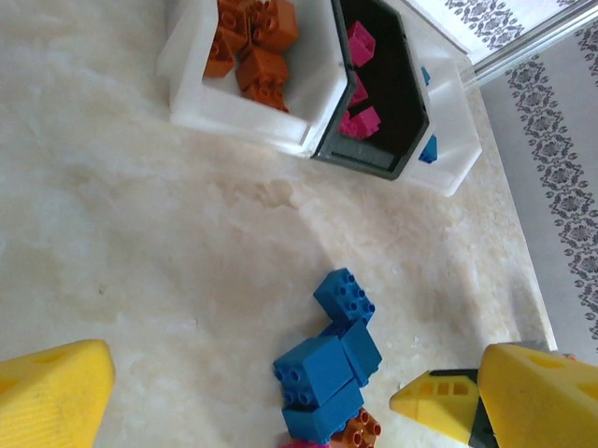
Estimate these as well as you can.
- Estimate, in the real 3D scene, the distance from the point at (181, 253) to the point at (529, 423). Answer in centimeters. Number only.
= 20.7
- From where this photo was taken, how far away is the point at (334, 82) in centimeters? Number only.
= 28.2
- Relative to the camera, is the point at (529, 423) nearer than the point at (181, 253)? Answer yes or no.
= yes
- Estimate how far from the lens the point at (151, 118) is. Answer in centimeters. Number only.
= 25.5
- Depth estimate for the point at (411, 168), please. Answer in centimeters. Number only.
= 38.7
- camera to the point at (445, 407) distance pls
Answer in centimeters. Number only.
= 25.0
